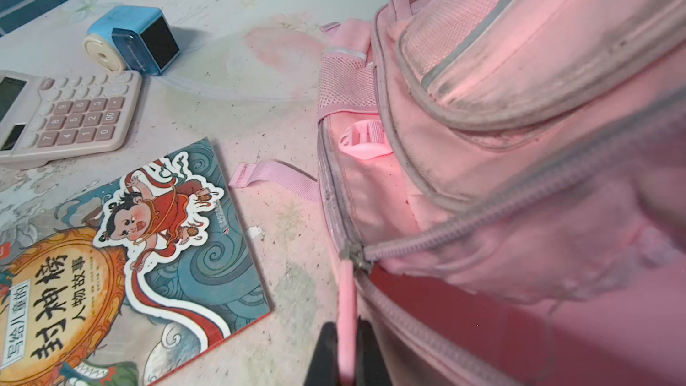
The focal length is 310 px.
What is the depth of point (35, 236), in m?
0.265
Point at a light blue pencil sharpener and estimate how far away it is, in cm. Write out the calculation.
Location: (129, 40)
Edge pixels: (128, 68), (135, 6)
Size in pixels = √((135 − 128)² + (68 − 6)²) = 62 px
True size ≈ 7.3 cm
Depth = focal length × true size ÷ size in pixels = 310 × 7.3 ÷ 62 = 36.5 cm
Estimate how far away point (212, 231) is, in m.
0.256
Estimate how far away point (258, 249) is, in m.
0.246
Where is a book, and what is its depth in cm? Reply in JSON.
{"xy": [62, 312], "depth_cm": 22.7}
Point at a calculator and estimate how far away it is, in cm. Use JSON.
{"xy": [29, 120], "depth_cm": 32.8}
